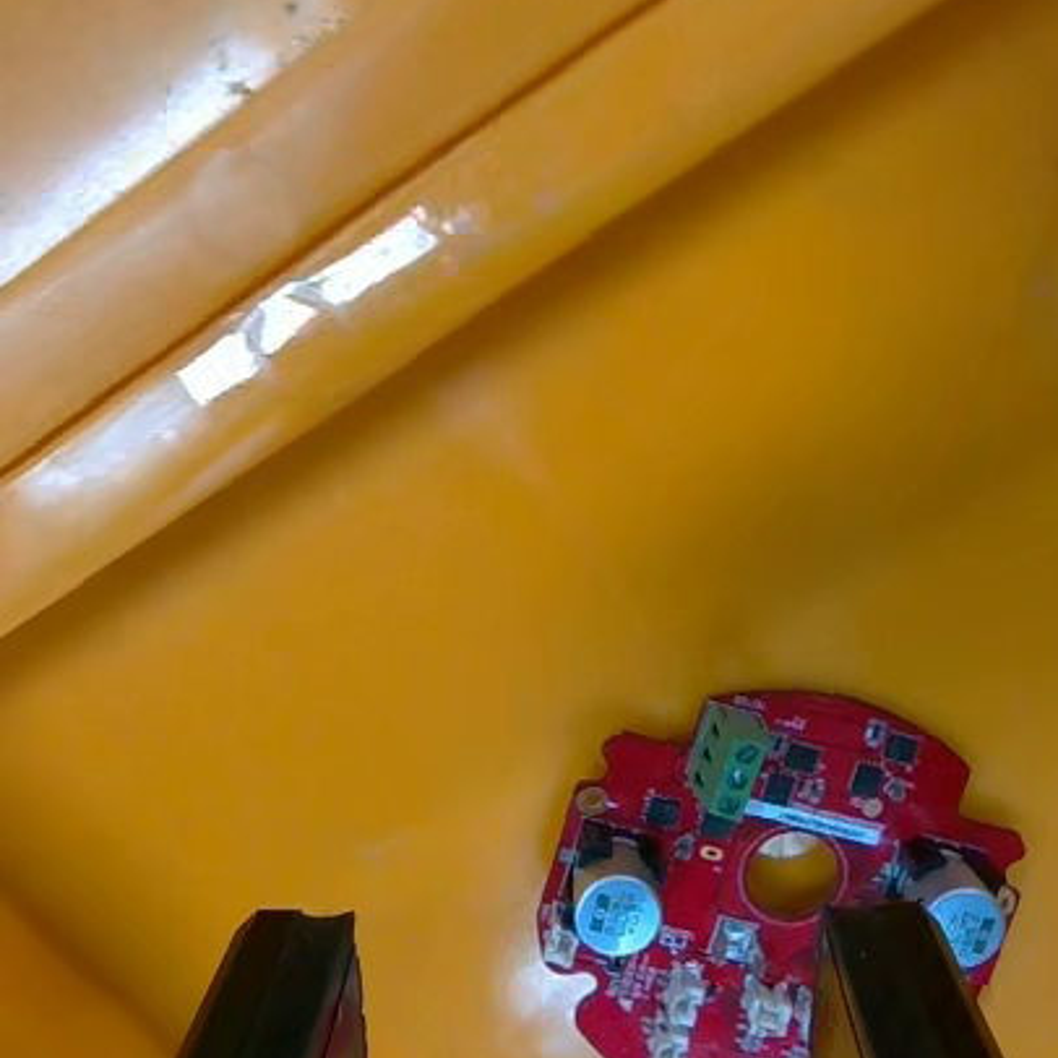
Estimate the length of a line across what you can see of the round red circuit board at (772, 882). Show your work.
Real size ≈ 9.2 cm
Edge pixels: (579, 1028), (949, 749)
Size in pixels = √((949 − 579)² + (1028 − 749)²) = 463 px
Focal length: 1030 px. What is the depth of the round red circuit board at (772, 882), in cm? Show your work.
Distance from the camera = focal length × real size / size in pixels = 1030 × 9.2 / 463 = 20.5 cm
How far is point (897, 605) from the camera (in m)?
0.19
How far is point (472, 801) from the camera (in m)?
0.20
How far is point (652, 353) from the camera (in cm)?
17.7
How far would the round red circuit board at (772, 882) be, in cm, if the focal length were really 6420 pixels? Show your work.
Distance from the camera = focal length × real size / size in pixels = 6420 × 9.2 / 463 = 127.6 cm
